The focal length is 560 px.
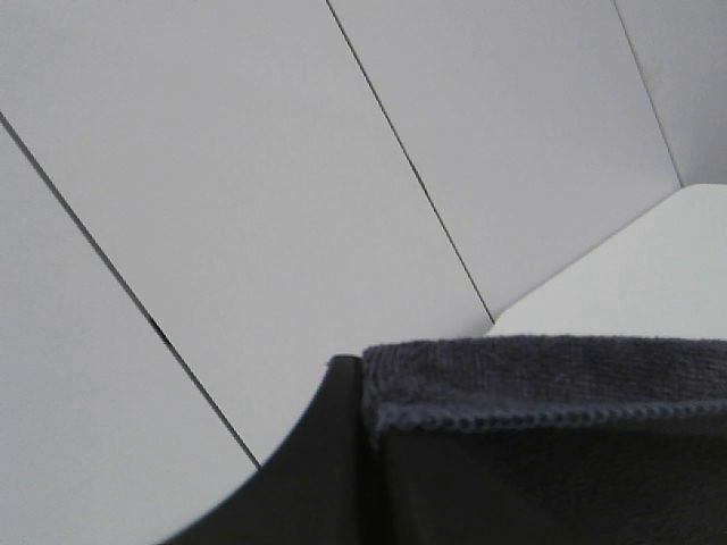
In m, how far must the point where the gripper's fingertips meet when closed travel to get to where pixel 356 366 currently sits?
0.014

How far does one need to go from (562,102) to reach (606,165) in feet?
0.409

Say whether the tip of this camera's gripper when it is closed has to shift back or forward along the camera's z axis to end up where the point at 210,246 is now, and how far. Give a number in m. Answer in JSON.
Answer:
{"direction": "forward", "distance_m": 0.466}

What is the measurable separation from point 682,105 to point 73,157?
2.691 feet

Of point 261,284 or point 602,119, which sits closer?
point 261,284

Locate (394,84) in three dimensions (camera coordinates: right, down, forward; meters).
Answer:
(0.038, -0.189, 0.651)

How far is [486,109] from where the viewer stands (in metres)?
0.708

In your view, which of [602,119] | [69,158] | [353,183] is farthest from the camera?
[602,119]

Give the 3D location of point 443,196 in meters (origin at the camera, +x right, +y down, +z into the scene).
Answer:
(0.104, -0.064, 0.709)

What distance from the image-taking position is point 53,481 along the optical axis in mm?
562

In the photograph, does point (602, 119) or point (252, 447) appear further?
point (602, 119)

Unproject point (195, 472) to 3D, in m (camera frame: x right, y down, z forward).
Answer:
(-0.181, 0.246, 0.617)

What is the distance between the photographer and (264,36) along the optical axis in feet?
1.879

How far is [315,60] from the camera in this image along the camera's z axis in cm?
59.9

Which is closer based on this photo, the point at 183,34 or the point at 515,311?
the point at 183,34

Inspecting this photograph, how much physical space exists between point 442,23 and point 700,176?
1.709ft

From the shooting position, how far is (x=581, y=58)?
75.2cm

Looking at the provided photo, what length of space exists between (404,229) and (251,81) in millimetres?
246

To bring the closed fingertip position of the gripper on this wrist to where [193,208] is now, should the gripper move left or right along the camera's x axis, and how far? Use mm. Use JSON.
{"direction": "left", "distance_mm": 171}

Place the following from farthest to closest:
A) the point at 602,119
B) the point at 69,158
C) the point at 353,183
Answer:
the point at 602,119 → the point at 353,183 → the point at 69,158

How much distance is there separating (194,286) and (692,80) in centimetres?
76.8

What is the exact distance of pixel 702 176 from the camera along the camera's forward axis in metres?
0.896

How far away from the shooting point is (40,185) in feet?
1.690

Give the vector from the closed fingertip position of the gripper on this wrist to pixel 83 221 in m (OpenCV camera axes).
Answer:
(-0.262, -0.056, 0.413)

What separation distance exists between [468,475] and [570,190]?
30.74 inches

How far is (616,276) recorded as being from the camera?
2.687 ft

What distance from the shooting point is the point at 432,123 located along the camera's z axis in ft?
2.232
